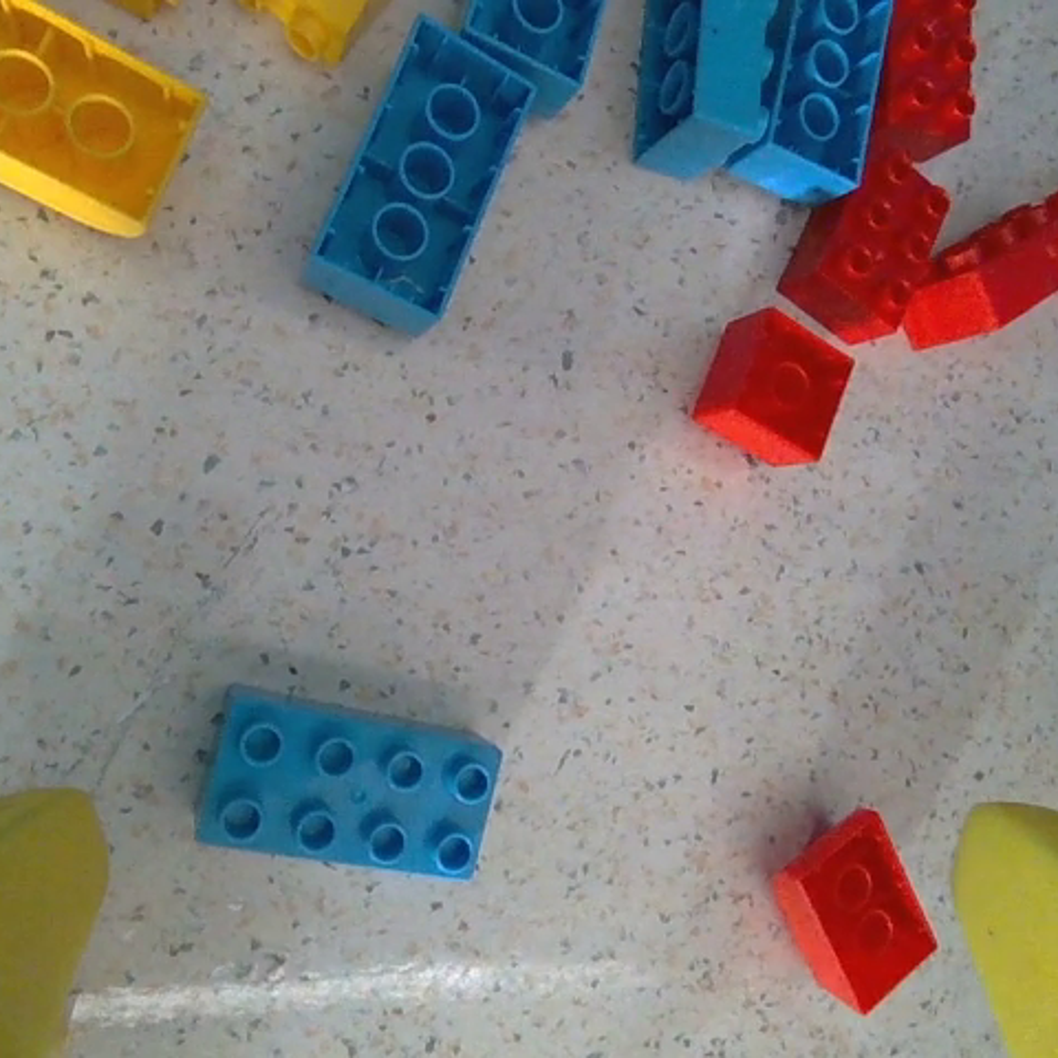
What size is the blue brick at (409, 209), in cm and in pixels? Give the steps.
Real size ≈ 6.6 cm
Endpoints: (364, 311), (482, 50)
Size in the image = √((482 − 364)² + (311 − 50)²) = 286 px
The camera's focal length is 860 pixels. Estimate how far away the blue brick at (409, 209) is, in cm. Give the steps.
Distance from the camera = focal length × real size ÷ size in the image = 860 × 6.6 ÷ 286 = 19.8 cm
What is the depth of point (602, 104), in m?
0.235
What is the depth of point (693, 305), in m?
0.245
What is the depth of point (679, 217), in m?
0.244
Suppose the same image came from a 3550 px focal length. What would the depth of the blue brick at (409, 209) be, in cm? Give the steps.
Distance from the camera = focal length × real size ÷ size in the image = 3550 × 6.6 ÷ 286 = 81.9 cm
